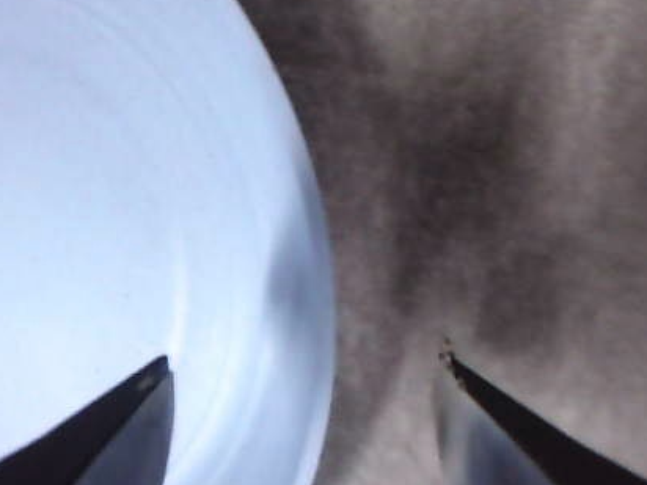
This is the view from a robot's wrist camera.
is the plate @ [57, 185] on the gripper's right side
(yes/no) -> no
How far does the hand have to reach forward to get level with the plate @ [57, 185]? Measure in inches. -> around 2.4in
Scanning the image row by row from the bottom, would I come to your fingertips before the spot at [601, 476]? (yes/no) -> no
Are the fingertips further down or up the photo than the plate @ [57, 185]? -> down
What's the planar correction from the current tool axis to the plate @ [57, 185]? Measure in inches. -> 2.4in left, 0.8in up
